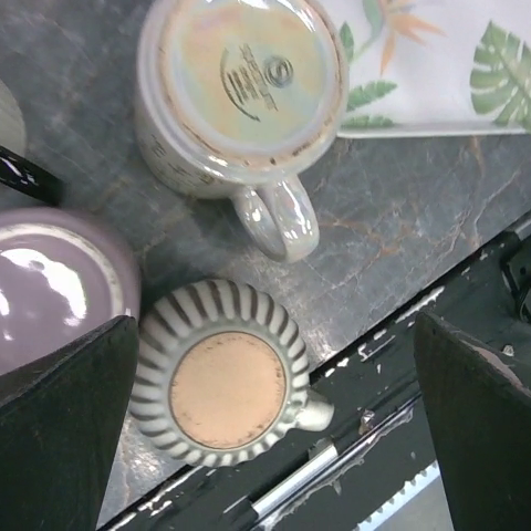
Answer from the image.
Relative to the jaws, the side-to-side position of the mug at x=241, y=63 is 1.2 cm to the left.
The image puts the mug at x=241, y=63 at a depth of 18.7 cm.
